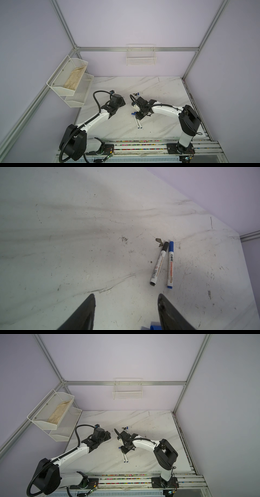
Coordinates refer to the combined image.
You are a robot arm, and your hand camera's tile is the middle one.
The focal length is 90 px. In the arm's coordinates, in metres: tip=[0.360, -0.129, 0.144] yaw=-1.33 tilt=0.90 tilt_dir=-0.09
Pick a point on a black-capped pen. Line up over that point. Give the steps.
Black-capped pen: pixel (158, 264)
Spot straight below the gripper: (104, 292)
Offset right in the picture ≈ 0.141 m
Offset up in the picture ≈ 0.063 m
Picture right, in the arm's axes = (cos(yaw), sin(yaw)) = (cos(-1.33), sin(-1.33)) = (0.238, -0.971)
Picture up, in the arm's axes = (-sin(yaw), cos(yaw)) = (0.971, 0.238)
Move = offset right · picture right + offset up · picture up = 0.141 · (0.238, -0.971) + 0.063 · (0.971, 0.238) = (0.095, -0.122) m
Goal = tip + move = (0.360, -0.129) + (0.095, -0.122) = (0.455, -0.251) m
Distance to move = √(0.095² + (-0.122)²) = 0.155 m
Lined up before moving (within 0.02 m)? 0.155 ≥ 0.02, so no
